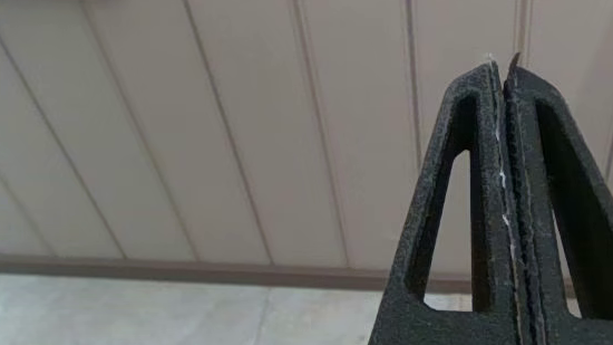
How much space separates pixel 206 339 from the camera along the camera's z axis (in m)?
1.104

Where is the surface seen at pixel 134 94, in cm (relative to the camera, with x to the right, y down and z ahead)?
(-19.6, -9.3, 89.0)

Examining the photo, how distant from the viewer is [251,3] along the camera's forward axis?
2.479 ft

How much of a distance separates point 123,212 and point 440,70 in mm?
531

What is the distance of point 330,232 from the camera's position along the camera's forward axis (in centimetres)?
103.5

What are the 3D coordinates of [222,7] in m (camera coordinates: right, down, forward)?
(-0.084, -0.172, 0.766)

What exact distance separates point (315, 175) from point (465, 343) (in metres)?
0.870

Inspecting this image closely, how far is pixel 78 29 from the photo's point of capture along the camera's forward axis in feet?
2.717

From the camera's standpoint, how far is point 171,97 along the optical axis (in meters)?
0.885

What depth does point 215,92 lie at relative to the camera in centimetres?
86.6

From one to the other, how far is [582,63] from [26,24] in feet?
1.982

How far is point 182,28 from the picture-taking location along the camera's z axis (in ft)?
2.624

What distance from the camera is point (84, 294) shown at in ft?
3.946

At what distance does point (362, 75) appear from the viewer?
801 mm

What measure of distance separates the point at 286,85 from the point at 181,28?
0.130 meters

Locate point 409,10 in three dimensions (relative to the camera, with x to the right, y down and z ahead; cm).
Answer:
(10.7, -16.5, 72.2)
